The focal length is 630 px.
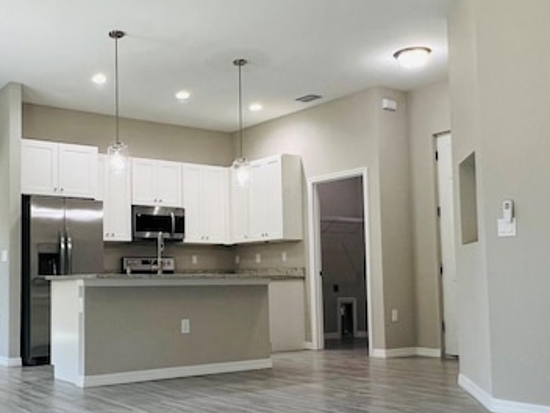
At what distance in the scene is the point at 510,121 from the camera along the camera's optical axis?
4.19m

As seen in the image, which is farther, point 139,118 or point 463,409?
point 139,118

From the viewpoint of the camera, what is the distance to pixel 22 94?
6.74 meters

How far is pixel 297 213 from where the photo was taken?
7.89m

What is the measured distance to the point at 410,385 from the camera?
16.6ft

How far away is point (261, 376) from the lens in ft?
18.1

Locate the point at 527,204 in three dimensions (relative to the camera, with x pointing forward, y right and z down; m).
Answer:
(4.05, 1.51, -0.01)

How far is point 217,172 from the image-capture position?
858 centimetres

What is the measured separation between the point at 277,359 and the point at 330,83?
9.95 feet

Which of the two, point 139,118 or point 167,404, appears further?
point 139,118

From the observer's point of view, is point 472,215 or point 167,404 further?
point 472,215

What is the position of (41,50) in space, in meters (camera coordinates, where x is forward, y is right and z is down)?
(5.56, -2.13, -1.42)

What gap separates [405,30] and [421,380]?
9.68 feet

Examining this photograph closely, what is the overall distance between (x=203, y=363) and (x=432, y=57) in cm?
361

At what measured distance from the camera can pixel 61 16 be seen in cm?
486

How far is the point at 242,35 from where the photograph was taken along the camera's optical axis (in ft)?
18.1

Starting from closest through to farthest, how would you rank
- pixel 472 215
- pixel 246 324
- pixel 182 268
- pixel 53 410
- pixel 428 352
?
pixel 53 410, pixel 472 215, pixel 246 324, pixel 428 352, pixel 182 268

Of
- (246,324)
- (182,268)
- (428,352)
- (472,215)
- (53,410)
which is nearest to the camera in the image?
(53,410)

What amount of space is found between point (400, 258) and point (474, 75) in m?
3.07

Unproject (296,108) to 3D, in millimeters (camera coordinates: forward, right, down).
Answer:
(7963, 241, -1208)

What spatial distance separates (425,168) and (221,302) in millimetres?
2917

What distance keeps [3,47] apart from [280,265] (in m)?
4.30

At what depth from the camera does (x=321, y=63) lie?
635 cm
